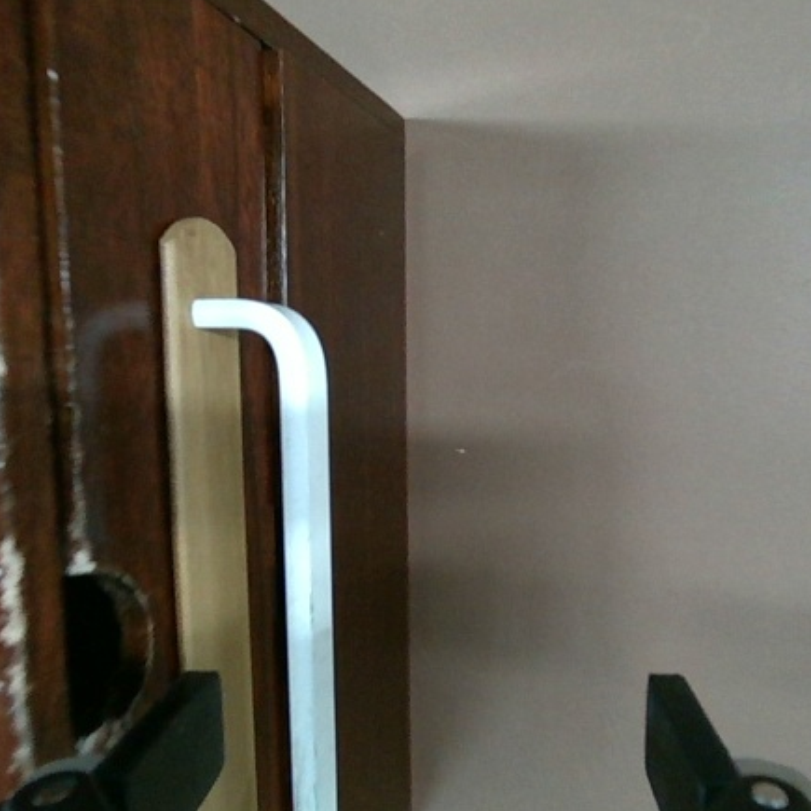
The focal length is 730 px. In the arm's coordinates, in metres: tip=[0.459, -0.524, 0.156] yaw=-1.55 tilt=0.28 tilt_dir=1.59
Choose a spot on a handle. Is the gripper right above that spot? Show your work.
Handle: at (308, 543)
Going straight down, the gripper lands at: (558, 544)
Offset right in the picture ≈ -0.037 m
Offset up in the picture ≈ 0.035 m
Picture right, in the arm's axes = (cos(yaw), sin(yaw)) = (cos(-1.55), sin(-1.55)) = (0.021, -1.000)
Picture up, in the arm's axes = (-sin(yaw), cos(yaw)) = (1.000, 0.021)
Move = offset right × picture right + offset up × picture up = -0.037 × (0.021, -1.000) + 0.035 × (1.000, 0.021) = (0.034, 0.038) m
Goal = tip + move = (0.459, -0.524) + (0.034, 0.038) = (0.493, -0.486) m
Distance to move = √(0.034² + 0.038²) = 0.051 m
Lined up (within 0.02 m)? 0.051 ≥ 0.02, so no
